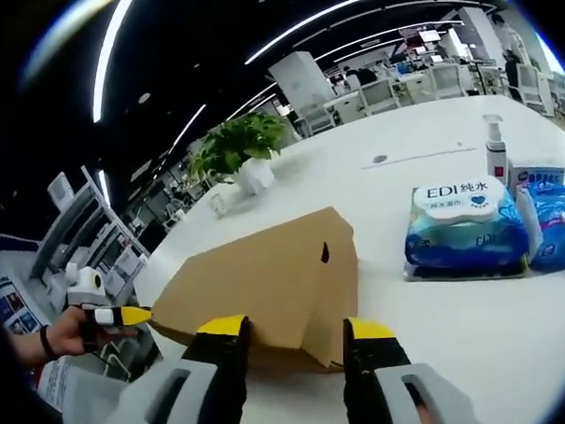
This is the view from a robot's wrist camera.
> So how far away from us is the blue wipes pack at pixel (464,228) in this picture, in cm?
Roughly 11.9 centimeters.
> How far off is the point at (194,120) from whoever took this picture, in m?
I'd estimate 4.823 meters.
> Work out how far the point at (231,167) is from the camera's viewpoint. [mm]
That's 583 millimeters.
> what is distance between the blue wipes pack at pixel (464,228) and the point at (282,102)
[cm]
It's about 600.2 centimeters.
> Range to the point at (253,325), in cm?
Approximately 11.1 centimeters.
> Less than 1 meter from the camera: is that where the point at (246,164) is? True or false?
True.
